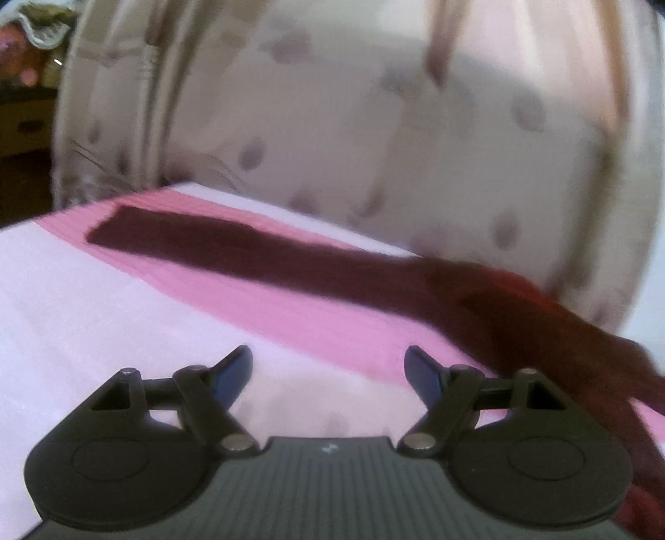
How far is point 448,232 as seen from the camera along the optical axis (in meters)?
0.53

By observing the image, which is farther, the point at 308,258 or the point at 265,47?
the point at 265,47

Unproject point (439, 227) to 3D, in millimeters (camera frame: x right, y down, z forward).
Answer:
(191, -95, 525)

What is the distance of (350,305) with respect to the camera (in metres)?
0.31

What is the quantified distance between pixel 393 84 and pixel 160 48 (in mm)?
497

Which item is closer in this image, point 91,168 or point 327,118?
point 327,118

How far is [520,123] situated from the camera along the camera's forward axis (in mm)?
411

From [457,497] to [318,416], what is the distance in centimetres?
14.8

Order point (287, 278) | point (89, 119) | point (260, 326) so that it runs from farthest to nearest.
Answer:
point (89, 119)
point (287, 278)
point (260, 326)

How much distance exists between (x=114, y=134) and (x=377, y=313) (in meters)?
0.74

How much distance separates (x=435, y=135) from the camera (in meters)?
0.46

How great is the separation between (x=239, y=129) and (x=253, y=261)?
1.187ft

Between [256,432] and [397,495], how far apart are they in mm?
132

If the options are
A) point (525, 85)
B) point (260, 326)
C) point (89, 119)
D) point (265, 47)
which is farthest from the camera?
point (89, 119)

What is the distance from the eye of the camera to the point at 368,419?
18.8 centimetres

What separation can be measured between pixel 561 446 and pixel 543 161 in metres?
0.55

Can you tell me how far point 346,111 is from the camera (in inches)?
19.07

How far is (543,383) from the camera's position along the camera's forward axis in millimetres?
76

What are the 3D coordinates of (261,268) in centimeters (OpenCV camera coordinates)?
(-7.3, -1.2, 31.8)

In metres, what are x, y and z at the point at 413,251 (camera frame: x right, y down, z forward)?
(0.148, -0.053, 0.555)

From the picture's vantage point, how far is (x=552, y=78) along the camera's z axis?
35.4cm

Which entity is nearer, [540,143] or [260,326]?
[260,326]

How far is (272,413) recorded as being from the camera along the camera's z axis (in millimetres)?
174
